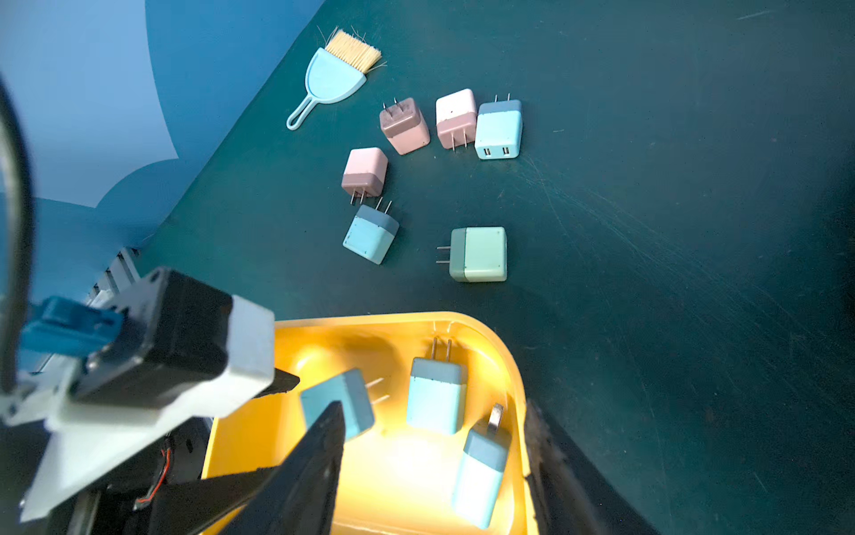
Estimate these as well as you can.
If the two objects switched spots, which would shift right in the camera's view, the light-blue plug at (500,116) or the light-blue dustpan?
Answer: The light-blue dustpan.
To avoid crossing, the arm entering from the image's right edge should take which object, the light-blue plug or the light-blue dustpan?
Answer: The light-blue plug.
